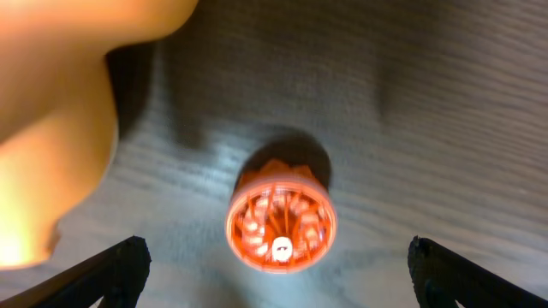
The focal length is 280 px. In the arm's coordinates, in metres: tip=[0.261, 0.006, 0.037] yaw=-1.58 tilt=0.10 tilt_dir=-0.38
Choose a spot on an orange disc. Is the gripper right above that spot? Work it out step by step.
Orange disc: at (280, 226)
Going straight down, the gripper lands at: (272, 210)
Gap right in the image ≈ 0.004 m
Gap up in the image ≈ -0.008 m
Image right, in the arm's axes = (cos(yaw), sin(yaw)) = (cos(-1.58), sin(-1.58)) = (-0.009, -1.000)
Image up, in the arm's axes = (-sin(yaw), cos(yaw)) = (1.000, -0.009)
Move = gap right × image right + gap up × image up = 0.004 × (-0.009, -1.000) + (-0.008) × (1.000, -0.009) = (-0.008, -0.004) m
Target = tip + move = (0.261, 0.006) + (-0.008, -0.004) = (0.253, 0.002) m
Distance to move = √((-0.008)² + (-0.004)²) = 0.009 m
Lined up (within 0.02 m)? 0.009 < 0.02, so yes
